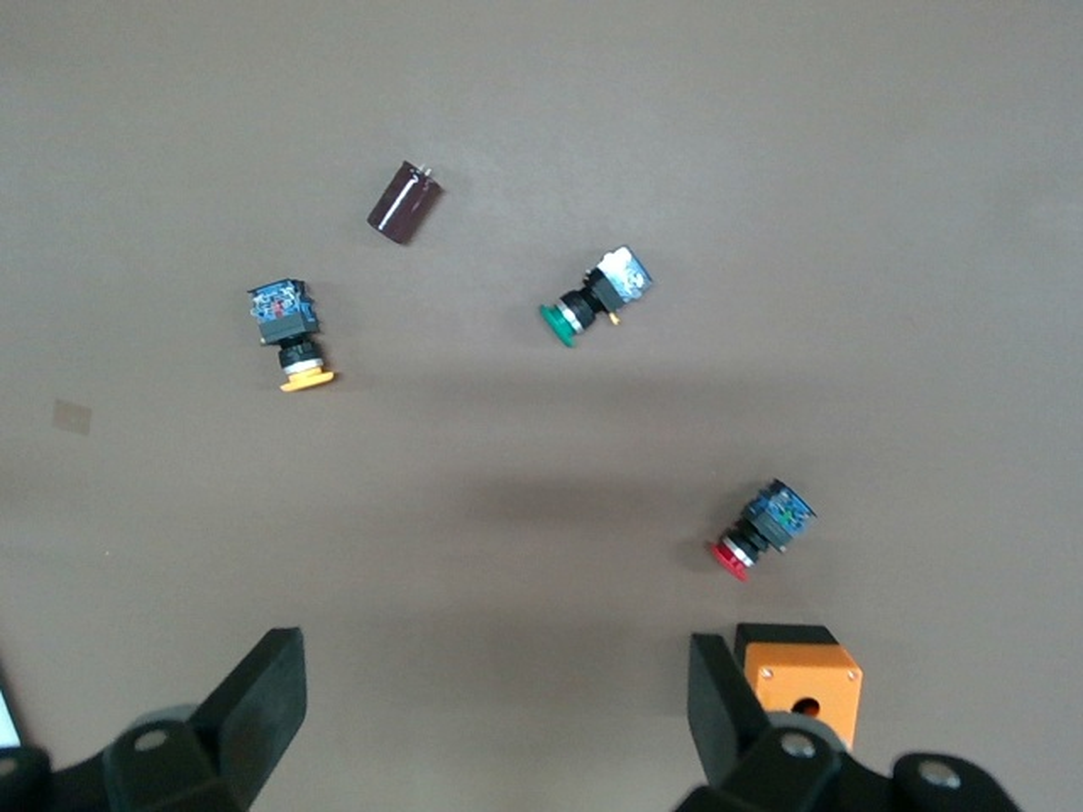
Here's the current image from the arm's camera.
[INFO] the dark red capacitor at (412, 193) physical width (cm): 3.0
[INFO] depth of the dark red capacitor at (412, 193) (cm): 45.7
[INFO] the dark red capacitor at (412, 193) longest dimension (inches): 2.1
